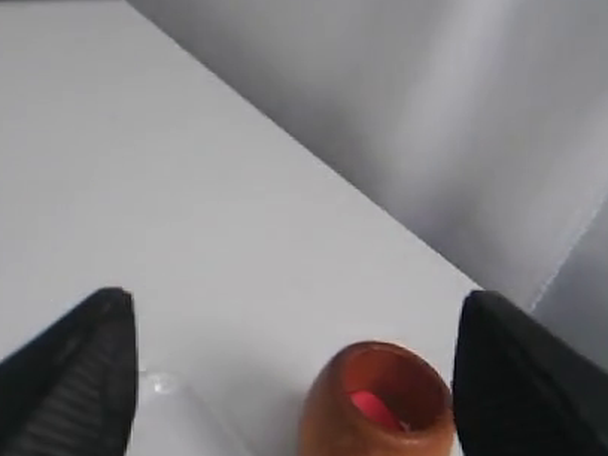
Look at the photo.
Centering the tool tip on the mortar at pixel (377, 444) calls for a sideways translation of 57 mm to the right.
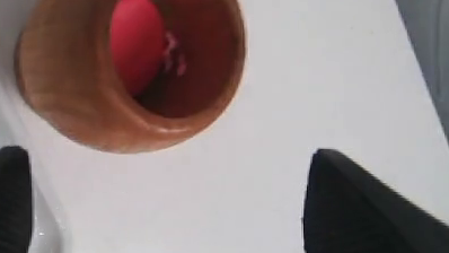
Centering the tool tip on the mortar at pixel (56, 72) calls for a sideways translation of 48 mm to the left.
